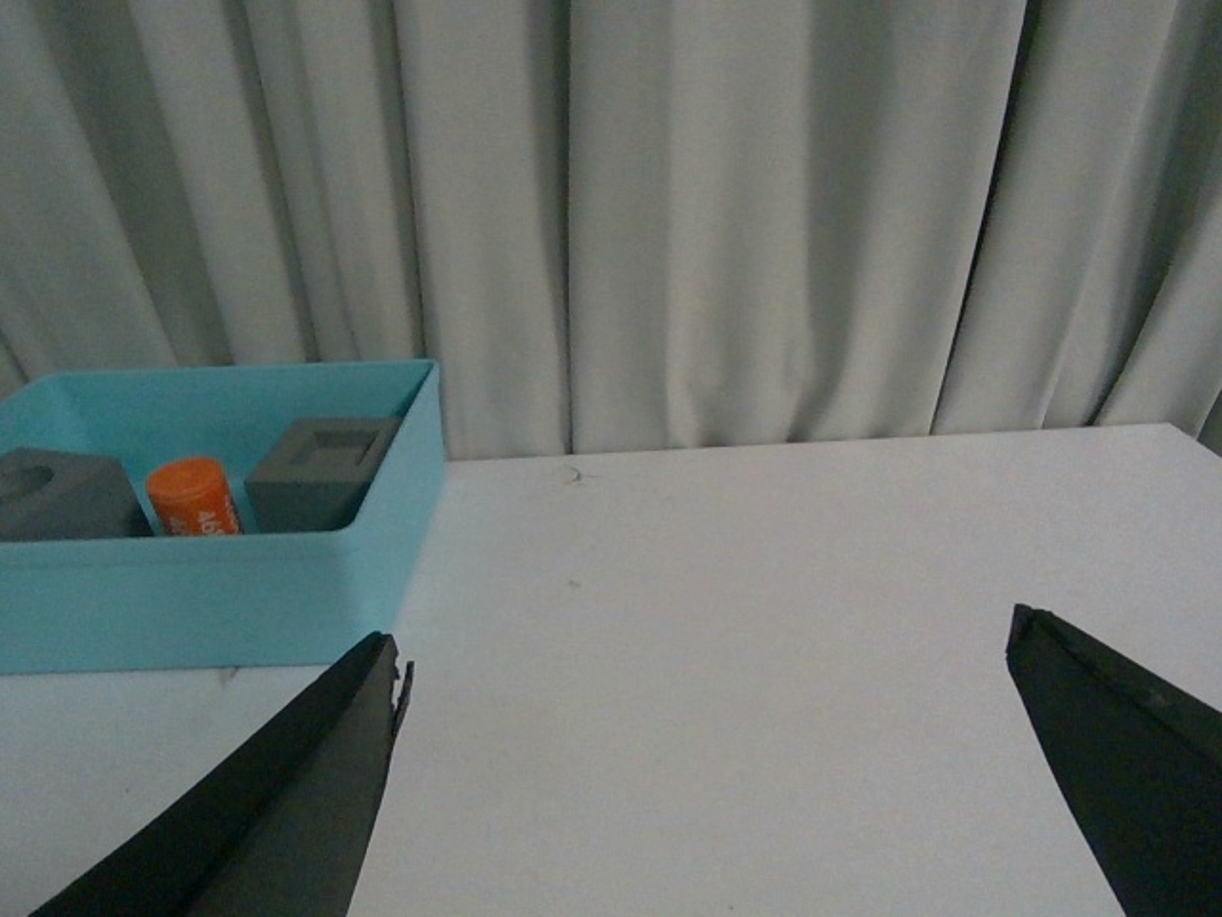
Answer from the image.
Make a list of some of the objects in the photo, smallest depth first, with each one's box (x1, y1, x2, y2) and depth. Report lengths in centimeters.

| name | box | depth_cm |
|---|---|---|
| dark gray block | [0, 449, 153, 541] | 46.6 |
| orange pill bottle | [145, 457, 241, 535] | 47.3 |
| dark gray block | [246, 418, 401, 533] | 48.2 |
| gray curtain | [0, 0, 1222, 458] | 54.0 |

